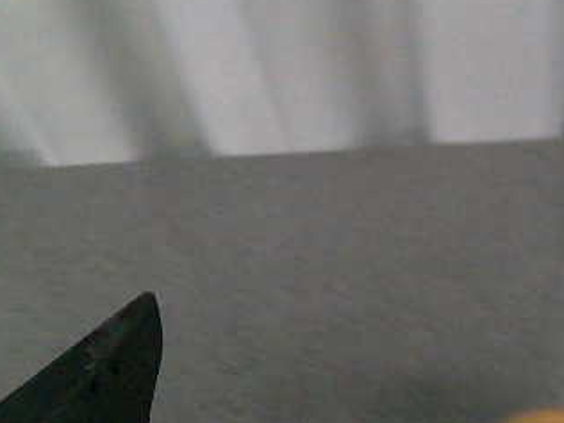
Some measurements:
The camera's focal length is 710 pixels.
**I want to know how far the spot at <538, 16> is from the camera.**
Estimated at 49.2 cm.

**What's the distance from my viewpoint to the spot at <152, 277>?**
Depth: 51.5 cm.

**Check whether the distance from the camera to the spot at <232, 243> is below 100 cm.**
yep

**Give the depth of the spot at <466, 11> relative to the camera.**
Around 49.6 cm.

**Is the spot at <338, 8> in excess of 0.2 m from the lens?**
yep

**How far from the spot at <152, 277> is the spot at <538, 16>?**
Straight line: 33.3 cm.

